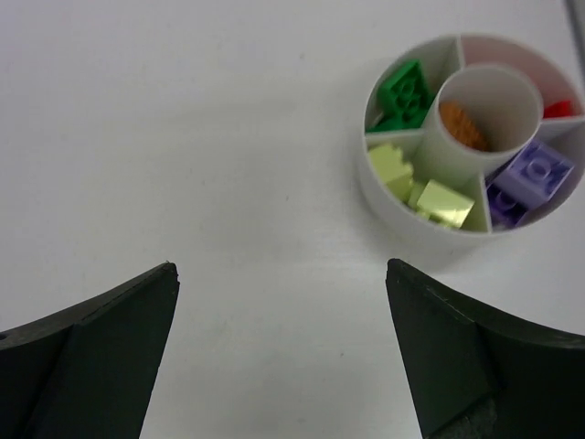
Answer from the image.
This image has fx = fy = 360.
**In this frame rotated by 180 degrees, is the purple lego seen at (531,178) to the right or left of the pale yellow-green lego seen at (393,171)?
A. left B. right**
A.

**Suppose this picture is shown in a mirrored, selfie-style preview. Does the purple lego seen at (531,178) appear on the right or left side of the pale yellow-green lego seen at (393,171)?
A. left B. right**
A.

